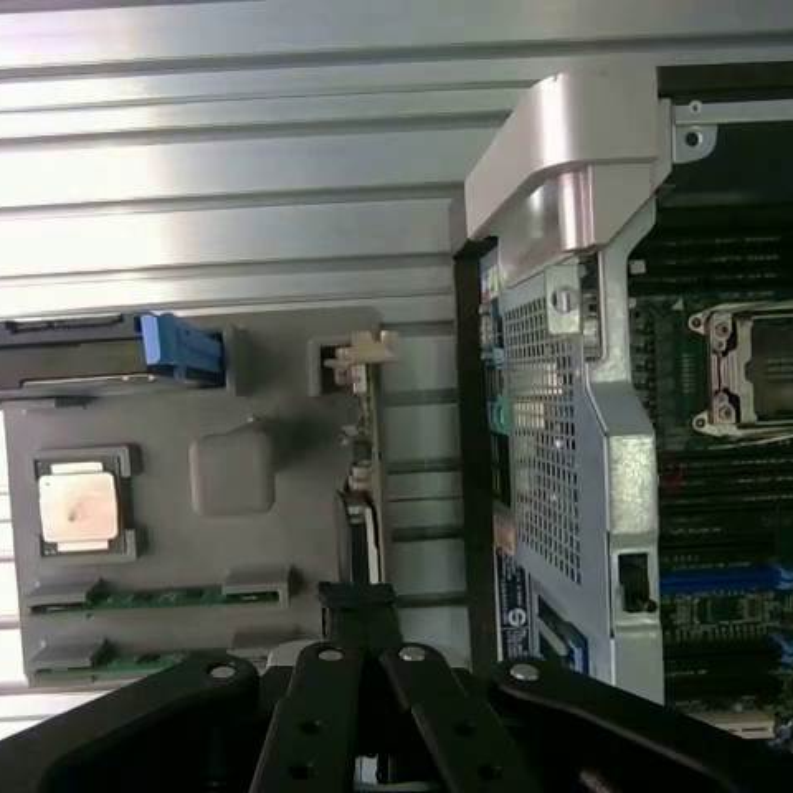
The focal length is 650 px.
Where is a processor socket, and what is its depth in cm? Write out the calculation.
Location: (782, 356)
Edge pixels: (774, 303), (778, 437)
Apparent size = sqrt((778 - 774)**2 + (437 - 303)**2) = 134 px
True size ~ 7.5 cm
Distance from the camera = focal length * true size / apparent size = 650 * 7.5 / 134 = 36.4 cm
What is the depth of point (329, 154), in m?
0.378
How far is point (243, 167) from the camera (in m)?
0.378
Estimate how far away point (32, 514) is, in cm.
37.3
